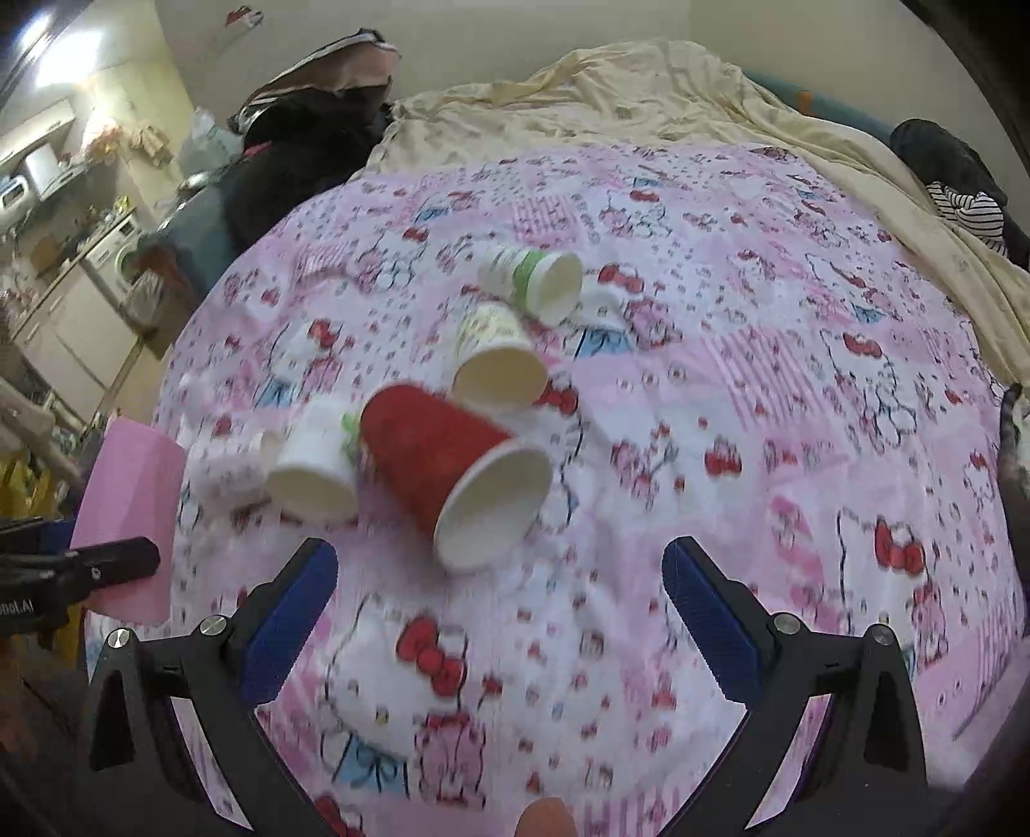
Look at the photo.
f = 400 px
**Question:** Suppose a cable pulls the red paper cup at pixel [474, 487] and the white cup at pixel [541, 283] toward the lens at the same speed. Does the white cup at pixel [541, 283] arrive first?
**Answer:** no

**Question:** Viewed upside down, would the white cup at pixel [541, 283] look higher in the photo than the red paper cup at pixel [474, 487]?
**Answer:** no

